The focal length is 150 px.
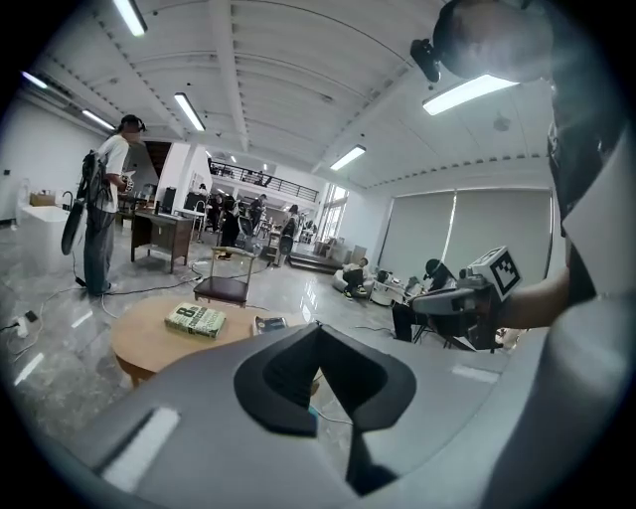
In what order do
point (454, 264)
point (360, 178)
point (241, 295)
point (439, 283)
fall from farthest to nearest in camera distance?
point (360, 178) → point (454, 264) → point (439, 283) → point (241, 295)

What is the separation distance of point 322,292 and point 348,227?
3156 mm

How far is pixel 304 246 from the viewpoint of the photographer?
18.391 ft

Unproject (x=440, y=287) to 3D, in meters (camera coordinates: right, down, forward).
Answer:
(1.312, 0.378, 1.310)

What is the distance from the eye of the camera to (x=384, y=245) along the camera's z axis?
396.6 centimetres

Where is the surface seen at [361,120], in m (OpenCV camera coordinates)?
(0.658, -1.971, 1.772)

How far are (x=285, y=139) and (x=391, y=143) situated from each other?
2260mm

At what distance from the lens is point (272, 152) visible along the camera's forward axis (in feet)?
11.868

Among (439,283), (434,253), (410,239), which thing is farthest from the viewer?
(410,239)

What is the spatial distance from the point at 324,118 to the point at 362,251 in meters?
3.533

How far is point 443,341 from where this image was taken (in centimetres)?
177.5

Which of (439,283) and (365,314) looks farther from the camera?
(365,314)

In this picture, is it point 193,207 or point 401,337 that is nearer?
point 401,337

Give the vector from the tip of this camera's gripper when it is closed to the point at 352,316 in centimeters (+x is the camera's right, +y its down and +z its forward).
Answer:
(50.7, 89.5, 196.7)

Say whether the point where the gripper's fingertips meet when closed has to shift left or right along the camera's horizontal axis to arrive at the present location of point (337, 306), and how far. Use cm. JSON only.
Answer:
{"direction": "right", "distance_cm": 31.4}

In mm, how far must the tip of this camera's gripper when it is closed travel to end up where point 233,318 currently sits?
817

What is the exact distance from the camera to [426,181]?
8.798 feet

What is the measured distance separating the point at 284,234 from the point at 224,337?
9.865ft

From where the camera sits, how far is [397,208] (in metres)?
3.689

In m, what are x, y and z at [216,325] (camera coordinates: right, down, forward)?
(-0.460, 0.334, 0.568)

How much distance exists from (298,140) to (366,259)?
124.12 inches

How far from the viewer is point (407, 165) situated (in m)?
2.648

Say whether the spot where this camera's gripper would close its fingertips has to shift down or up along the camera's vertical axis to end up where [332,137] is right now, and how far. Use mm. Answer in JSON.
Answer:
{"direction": "up", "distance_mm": 2322}

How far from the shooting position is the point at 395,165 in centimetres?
284.4

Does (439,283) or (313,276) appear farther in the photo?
(313,276)

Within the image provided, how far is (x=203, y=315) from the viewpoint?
1.944ft

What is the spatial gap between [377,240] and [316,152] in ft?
9.111
